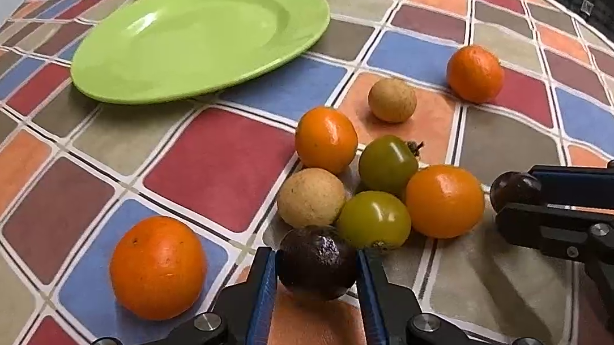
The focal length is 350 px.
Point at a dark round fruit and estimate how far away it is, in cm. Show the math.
Location: (318, 263)
Endpoints: (278, 262), (356, 262)
Span in pixels = 356 − 278 = 78 px
Actual span ≈ 2.7 cm
Distance from the camera = focal length × actual span / span in pixels = 350 × 2.7 / 78 = 12.1 cm
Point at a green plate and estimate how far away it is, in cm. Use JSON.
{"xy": [201, 37], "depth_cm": 26.4}
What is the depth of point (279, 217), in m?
0.158
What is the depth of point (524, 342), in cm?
6.5
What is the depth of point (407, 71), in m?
0.235
